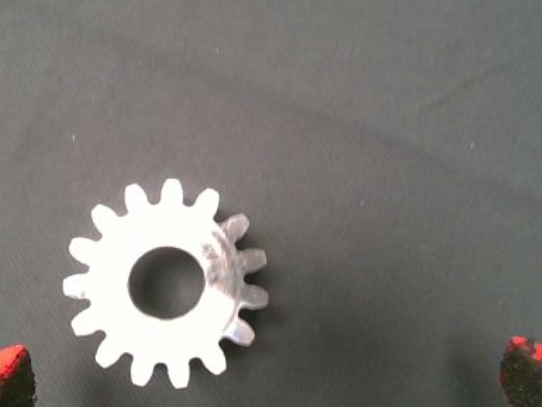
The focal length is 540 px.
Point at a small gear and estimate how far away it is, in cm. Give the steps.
Position in the image: (151, 227)
Edge pixels: (64, 283), (248, 283)
Size in the image = 248 − 64 = 184 px
True size ≈ 3.9 cm
Distance from the camera = focal length × true size / size in the image = 540 × 3.9 / 184 = 11.4 cm
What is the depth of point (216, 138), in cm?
14.1
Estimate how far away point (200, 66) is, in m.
0.142
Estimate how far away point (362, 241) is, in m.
0.138
